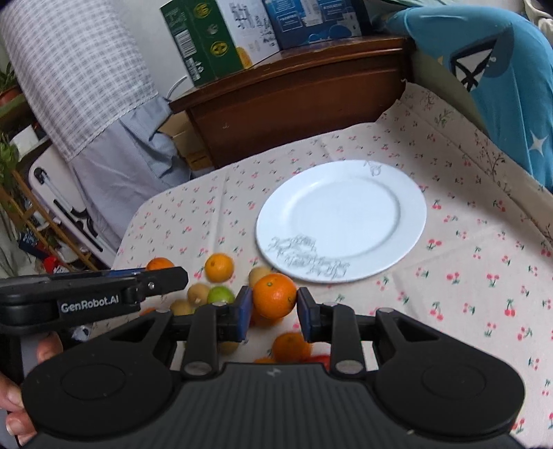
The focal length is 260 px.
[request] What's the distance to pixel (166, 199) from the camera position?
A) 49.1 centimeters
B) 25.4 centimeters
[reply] A) 49.1 centimeters
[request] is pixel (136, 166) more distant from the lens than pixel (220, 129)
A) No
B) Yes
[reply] B) Yes
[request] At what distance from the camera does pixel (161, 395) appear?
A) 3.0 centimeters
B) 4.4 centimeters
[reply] B) 4.4 centimeters
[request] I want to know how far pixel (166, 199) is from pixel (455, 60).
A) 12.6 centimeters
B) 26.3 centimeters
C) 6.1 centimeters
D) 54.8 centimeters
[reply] D) 54.8 centimeters
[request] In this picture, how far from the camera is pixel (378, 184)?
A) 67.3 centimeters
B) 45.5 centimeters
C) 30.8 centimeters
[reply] C) 30.8 centimeters
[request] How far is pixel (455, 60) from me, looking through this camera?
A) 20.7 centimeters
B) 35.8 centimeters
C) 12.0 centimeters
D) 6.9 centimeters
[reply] A) 20.7 centimeters
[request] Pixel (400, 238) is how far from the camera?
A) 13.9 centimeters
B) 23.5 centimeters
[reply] B) 23.5 centimeters
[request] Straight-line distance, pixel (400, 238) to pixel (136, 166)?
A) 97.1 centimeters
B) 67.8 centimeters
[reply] B) 67.8 centimeters
